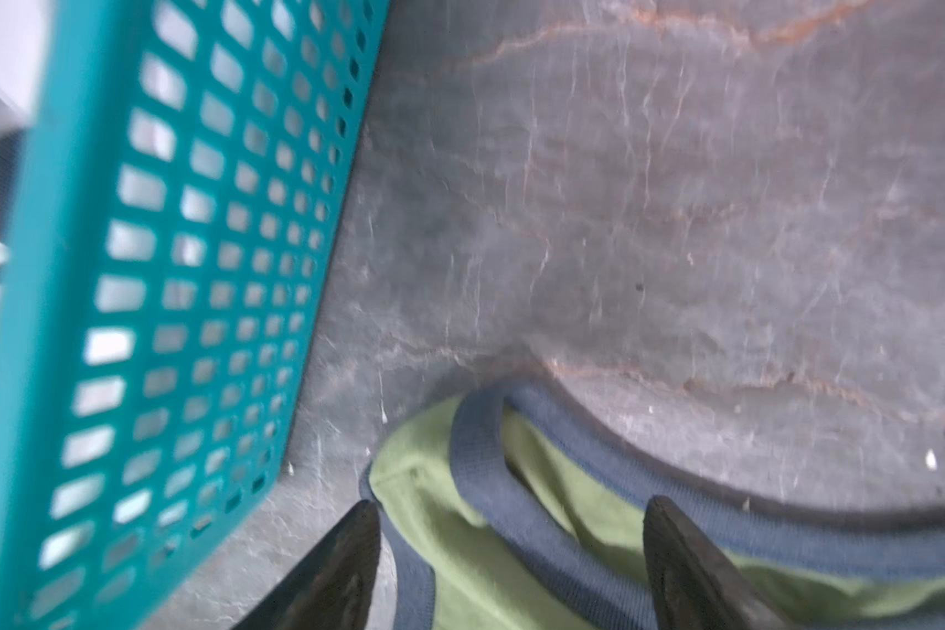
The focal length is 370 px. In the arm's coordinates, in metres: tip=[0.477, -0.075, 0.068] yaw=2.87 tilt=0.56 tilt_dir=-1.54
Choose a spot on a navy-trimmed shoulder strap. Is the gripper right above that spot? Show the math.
Navy-trimmed shoulder strap: pixel (486, 459)
Going straight down, the gripper lands at: (535, 468)
Error right in the image ≈ -0.015 m
Error up in the image ≈ 0.007 m
Image right, in the arm's axes = (cos(yaw), sin(yaw)) = (cos(2.87), sin(2.87)) = (-0.963, 0.268)
Image up, in the arm's axes = (-sin(yaw), cos(yaw)) = (-0.268, -0.963)
Move = error right * image right + error up * image up = -0.015 * (-0.963, 0.268) + 0.007 * (-0.268, -0.963) = (0.013, -0.011) m
New position = tip + move = (0.477, -0.075) + (0.013, -0.011) = (0.490, -0.086) m
Length of the move = sqrt(0.013^2 + (-0.011)^2) = 0.017 m
Lined up (within 0.02 m)? 0.017 < 0.02, so yes
